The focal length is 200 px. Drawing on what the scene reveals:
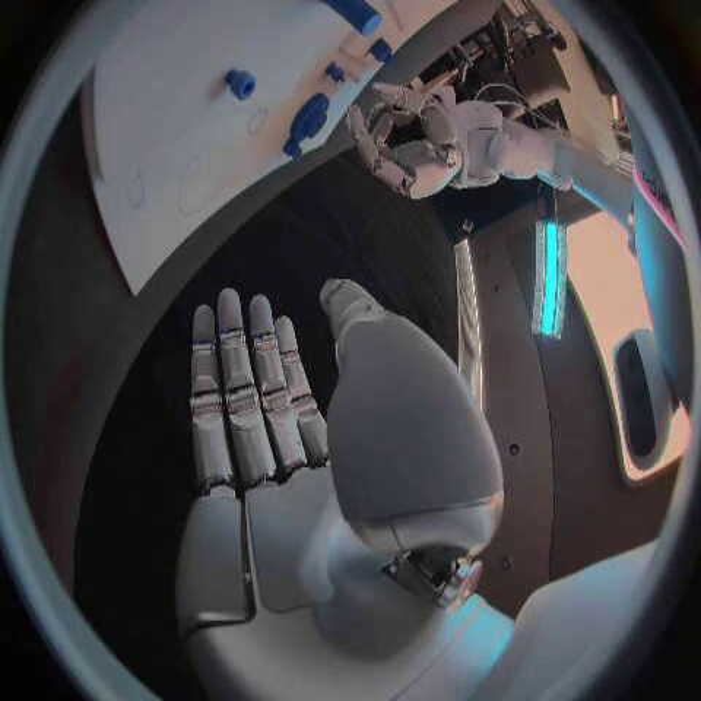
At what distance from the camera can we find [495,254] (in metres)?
2.034

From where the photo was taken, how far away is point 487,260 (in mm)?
2142

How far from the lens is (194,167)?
97mm

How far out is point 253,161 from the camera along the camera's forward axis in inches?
6.63

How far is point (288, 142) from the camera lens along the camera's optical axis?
19.5 cm

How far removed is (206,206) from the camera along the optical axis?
150mm

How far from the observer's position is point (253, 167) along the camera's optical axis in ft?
0.582

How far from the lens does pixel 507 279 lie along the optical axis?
5.862ft

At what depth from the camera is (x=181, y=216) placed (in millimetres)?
123

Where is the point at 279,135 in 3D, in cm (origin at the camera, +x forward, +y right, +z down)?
(16.9, -7.7, -20.0)
